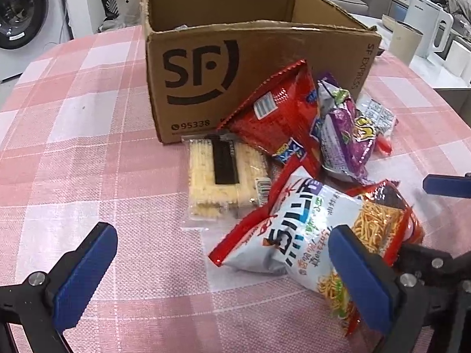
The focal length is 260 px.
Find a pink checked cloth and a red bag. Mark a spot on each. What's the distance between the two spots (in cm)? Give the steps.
Pink checked cloth: at (185, 342), depth ≈ 11.3 cm
Red bag: at (279, 120), depth ≈ 17.2 cm
Offset in the image plane ≈ 14.3 cm
Depth offset = 17.2 - 11.3 = 5.9 cm
Total distance = √(offset in the image plane² + depth offset²) = √(14.3² + 5.9²) = 15.5 cm
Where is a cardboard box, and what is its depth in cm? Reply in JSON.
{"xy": [244, 31], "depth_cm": 15.1}
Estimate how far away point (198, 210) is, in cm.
16.9
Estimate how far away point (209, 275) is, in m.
0.144
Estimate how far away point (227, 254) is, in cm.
13.5
